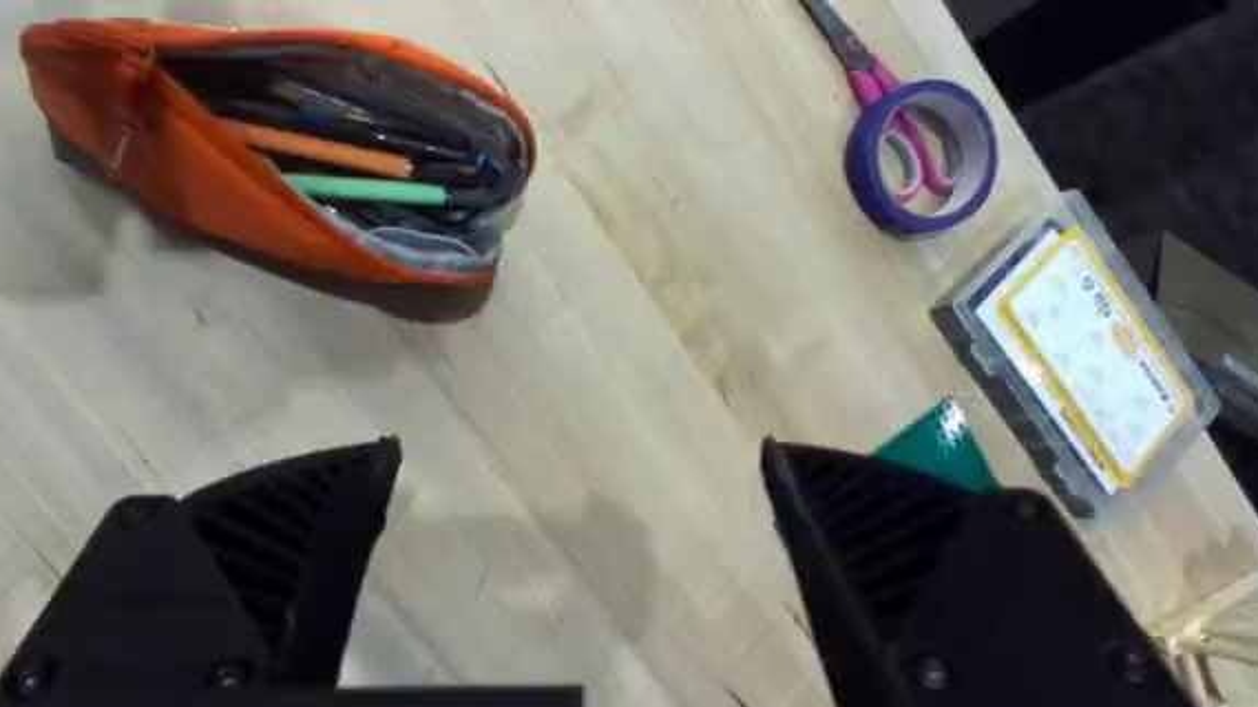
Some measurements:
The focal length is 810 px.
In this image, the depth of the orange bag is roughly 349 millimetres.
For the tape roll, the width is 103 millimetres.
